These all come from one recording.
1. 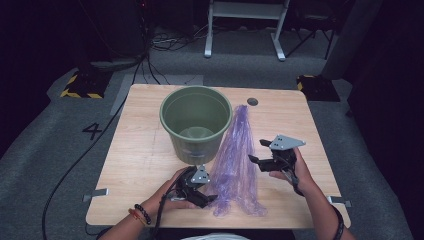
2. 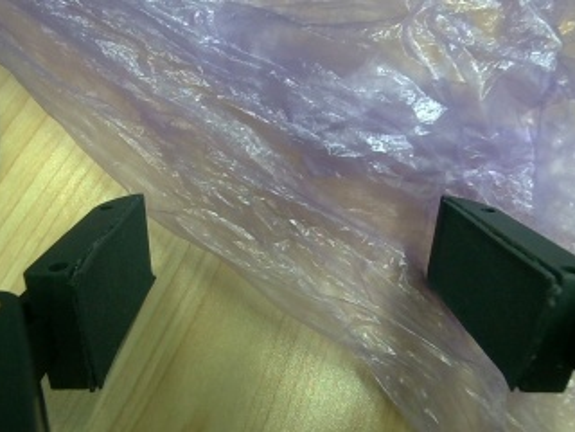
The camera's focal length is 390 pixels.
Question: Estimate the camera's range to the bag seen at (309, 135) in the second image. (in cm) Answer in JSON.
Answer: {"result_cm": 10.3}

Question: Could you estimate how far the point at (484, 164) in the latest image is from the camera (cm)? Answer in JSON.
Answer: {"result_cm": 10.5}

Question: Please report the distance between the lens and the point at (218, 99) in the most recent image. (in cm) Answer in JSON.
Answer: {"result_cm": 10.7}

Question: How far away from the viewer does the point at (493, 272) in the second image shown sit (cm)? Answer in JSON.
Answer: {"result_cm": 7.7}

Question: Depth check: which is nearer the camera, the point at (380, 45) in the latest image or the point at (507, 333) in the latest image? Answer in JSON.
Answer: {"result": "point at (507, 333) in the latest image"}

